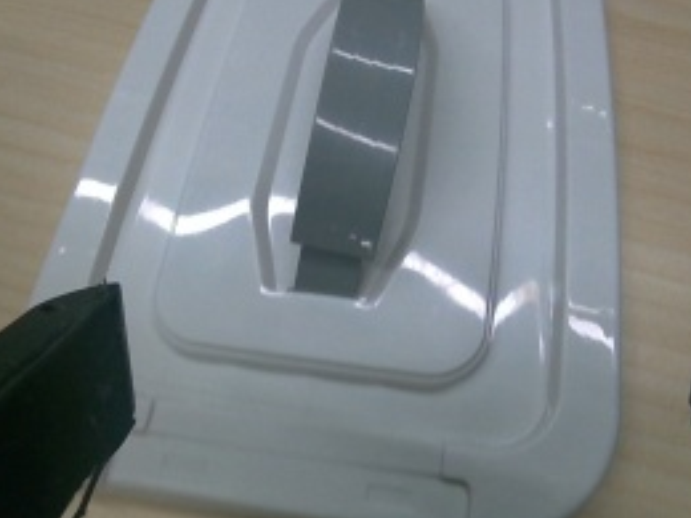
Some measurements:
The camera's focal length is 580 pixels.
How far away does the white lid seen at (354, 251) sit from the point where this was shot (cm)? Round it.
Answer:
Roughly 16 cm
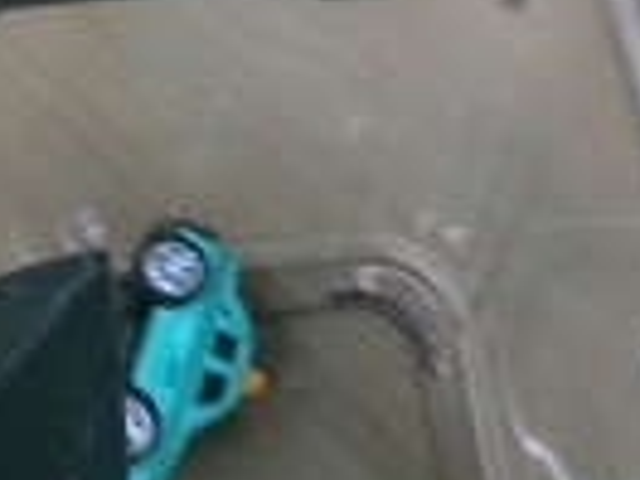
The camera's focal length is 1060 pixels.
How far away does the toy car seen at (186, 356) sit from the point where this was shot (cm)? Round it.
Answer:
Roughly 23 cm
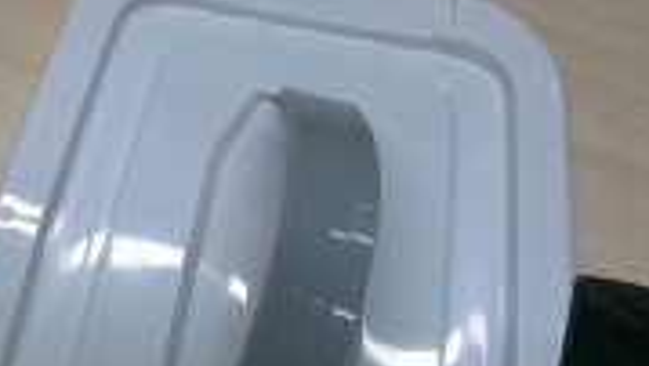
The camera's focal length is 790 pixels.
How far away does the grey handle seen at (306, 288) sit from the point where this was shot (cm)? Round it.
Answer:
Roughly 19 cm
